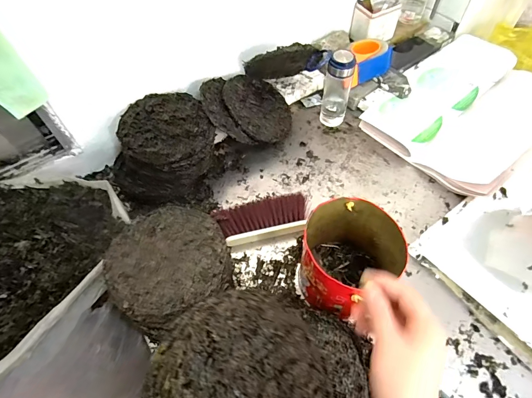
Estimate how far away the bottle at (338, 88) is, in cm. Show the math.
Endpoints: (345, 49), (328, 127)
Actual size ≈ 20.6 cm
Size in the image = √((345 − 328)² + (127 − 49)²) = 80 px
Focal length ≈ 330 px
Distance from the camera = focal length × actual size ÷ size in the image = 330 × 20.6 ÷ 80 = 85.0 cm
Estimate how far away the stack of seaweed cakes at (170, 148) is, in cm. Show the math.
Endpoints: (163, 93), (162, 203)
Actual size ≈ 25.8 cm
Size in the image = √((163 − 162)² + (203 − 93)²) = 110 px
Distance from the camera = focal length × actual size ÷ size in the image = 330 × 25.8 ÷ 110 = 77.4 cm
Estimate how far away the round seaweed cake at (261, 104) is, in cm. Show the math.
Endpoints: (233, 76), (283, 140)
Actual size ≈ 20.8 cm
Size in the image = √((283 − 233)² + (140 − 76)²) = 81 px
Distance from the camera = focal length × actual size ÷ size in the image = 330 × 20.8 ÷ 81 = 84.7 cm
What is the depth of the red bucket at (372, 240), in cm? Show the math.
Endpoints: (346, 197), (346, 318)
Actual size ≈ 22.6 cm
Size in the image = 318 − 197 = 121 px
Distance from the camera = focal length × actual size ÷ size in the image = 330 × 22.6 ÷ 121 = 61.6 cm
